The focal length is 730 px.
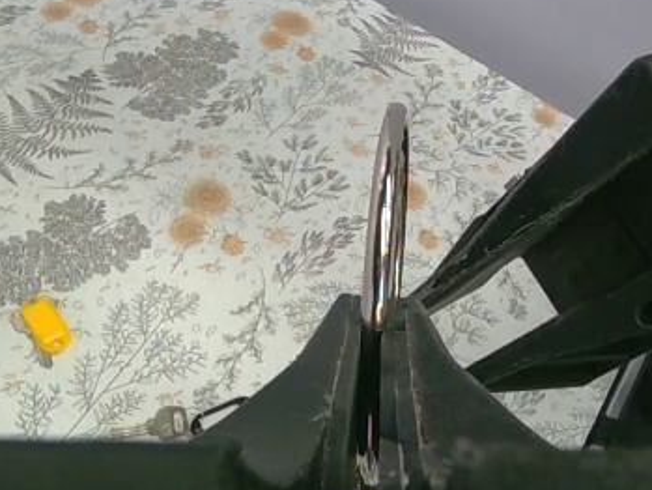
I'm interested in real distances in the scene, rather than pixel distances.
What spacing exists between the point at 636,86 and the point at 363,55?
62.9 centimetres

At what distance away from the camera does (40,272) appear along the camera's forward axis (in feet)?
1.84

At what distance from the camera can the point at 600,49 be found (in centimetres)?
79.2

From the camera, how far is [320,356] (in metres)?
0.11

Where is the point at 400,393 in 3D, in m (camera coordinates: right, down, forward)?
(0.010, 0.019, 0.093)

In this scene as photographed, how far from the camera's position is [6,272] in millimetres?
556

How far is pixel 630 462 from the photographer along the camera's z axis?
0.106 feet

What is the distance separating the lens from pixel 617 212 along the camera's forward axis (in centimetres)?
21.6

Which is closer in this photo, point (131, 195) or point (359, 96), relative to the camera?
point (131, 195)

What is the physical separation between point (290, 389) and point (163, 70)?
2.223ft

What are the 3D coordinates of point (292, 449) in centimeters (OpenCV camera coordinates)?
(-0.3, 2.0, 7.3)

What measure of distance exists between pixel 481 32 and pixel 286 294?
0.46m

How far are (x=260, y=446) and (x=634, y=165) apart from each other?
0.17 m

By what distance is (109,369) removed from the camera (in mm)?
523

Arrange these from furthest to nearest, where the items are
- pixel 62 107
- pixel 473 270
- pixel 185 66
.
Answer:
pixel 185 66, pixel 62 107, pixel 473 270

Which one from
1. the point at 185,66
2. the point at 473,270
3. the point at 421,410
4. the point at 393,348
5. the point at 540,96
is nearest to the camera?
the point at 421,410

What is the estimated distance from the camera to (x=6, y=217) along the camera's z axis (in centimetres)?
58.5

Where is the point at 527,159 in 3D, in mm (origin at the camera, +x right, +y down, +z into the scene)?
(212, -89, 746)

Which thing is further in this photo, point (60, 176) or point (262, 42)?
point (262, 42)

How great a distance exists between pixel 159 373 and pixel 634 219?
390 mm

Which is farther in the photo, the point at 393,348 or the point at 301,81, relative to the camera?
the point at 301,81

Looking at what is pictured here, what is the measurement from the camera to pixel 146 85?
2.322 ft

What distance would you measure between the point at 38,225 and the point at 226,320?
168 millimetres
